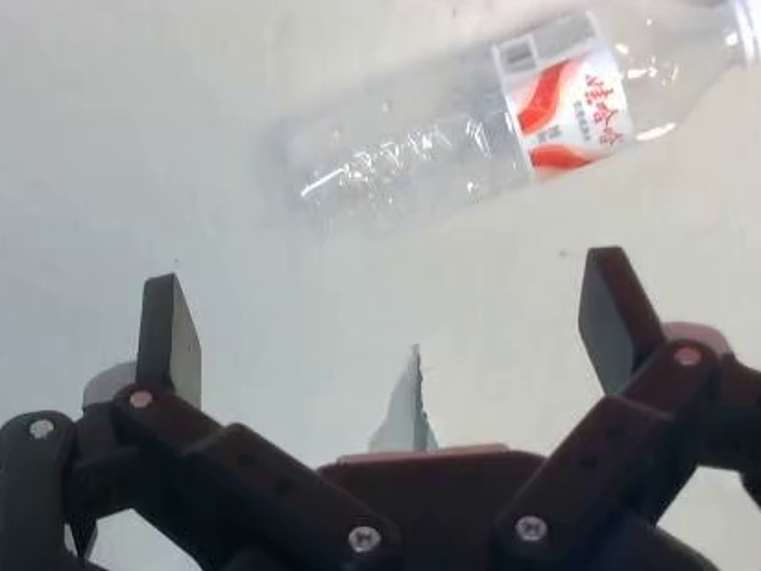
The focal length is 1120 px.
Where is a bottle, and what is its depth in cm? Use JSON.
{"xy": [543, 102], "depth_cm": 50.2}
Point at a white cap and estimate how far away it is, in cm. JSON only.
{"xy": [760, 13], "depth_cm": 48.9}
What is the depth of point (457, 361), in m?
0.694
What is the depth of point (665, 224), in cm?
62.2
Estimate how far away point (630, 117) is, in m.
0.504
